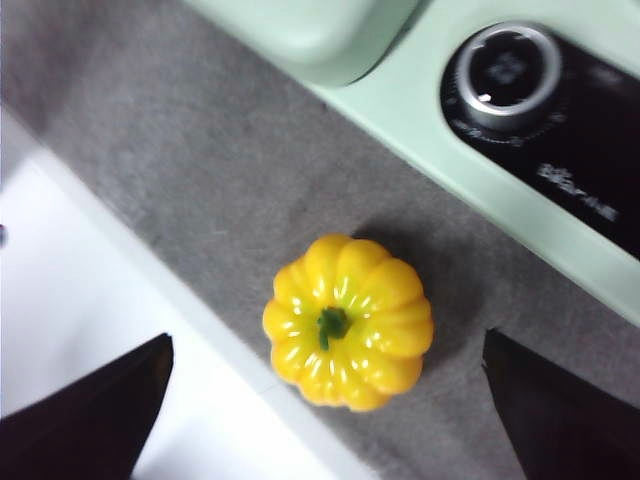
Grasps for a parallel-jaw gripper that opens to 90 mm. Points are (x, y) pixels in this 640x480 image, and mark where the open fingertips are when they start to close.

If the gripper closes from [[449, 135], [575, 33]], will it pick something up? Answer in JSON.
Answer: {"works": true}

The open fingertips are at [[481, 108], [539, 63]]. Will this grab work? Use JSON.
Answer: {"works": false, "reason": "too_narrow"}

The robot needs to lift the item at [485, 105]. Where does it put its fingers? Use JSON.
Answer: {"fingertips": [[425, 95], [598, 62]]}

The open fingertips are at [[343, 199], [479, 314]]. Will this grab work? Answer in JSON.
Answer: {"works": false, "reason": "slips"}

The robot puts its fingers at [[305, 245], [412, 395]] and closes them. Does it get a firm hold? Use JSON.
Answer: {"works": true}

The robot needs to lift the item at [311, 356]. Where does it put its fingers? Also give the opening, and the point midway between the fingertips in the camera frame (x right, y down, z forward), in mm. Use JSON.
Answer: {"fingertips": [[316, 234], [389, 403]], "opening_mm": 90, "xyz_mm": [12, 38, 225]}

